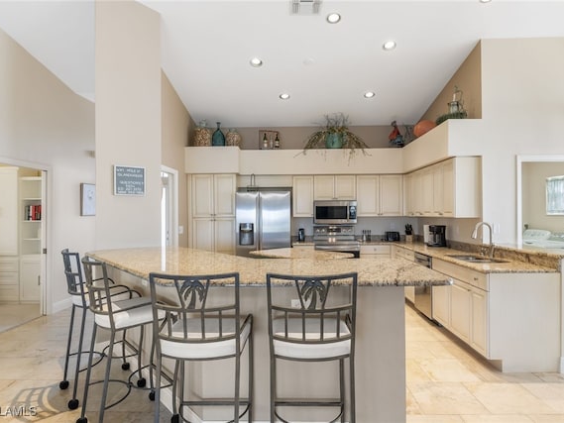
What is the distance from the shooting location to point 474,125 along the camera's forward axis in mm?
3860

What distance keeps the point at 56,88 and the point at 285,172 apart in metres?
3.59

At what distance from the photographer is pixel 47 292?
4.68 m

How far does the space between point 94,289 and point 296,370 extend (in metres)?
1.35

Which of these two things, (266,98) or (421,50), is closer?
(421,50)

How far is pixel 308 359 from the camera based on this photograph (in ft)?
5.58

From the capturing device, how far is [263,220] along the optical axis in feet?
17.1

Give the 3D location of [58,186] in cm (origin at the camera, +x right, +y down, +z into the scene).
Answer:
(-326, -36, 490)

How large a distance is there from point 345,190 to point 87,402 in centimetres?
442

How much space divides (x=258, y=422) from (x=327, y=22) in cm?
383

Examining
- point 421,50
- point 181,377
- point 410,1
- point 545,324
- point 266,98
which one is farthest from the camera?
point 266,98

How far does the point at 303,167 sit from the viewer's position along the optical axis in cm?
559

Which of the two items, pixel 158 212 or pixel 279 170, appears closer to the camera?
pixel 158 212

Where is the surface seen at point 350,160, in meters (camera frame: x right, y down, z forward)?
(1.15, -0.85, 5.57)

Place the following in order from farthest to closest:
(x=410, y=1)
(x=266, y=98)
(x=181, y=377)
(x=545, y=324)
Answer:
(x=266, y=98)
(x=410, y=1)
(x=545, y=324)
(x=181, y=377)

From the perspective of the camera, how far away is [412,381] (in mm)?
2756

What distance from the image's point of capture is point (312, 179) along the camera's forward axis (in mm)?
5663

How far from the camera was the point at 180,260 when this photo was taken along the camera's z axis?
247cm

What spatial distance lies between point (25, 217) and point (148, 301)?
4086mm

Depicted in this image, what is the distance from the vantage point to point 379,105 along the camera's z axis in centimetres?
530

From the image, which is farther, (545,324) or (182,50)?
(182,50)

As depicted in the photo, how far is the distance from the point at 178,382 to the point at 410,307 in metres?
3.77

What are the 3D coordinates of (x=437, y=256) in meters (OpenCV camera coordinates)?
(1.83, 0.52, 3.89)
